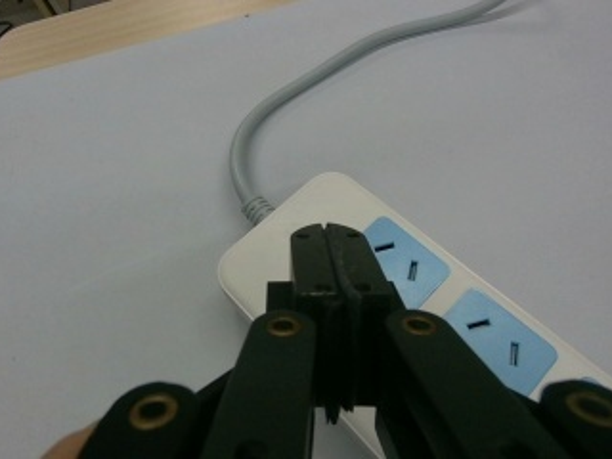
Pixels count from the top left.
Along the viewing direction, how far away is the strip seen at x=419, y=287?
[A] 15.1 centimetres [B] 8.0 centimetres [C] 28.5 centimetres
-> [A]
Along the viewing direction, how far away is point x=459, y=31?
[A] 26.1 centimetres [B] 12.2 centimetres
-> [A]
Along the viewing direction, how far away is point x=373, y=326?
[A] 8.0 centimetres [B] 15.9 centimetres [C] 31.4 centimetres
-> [A]
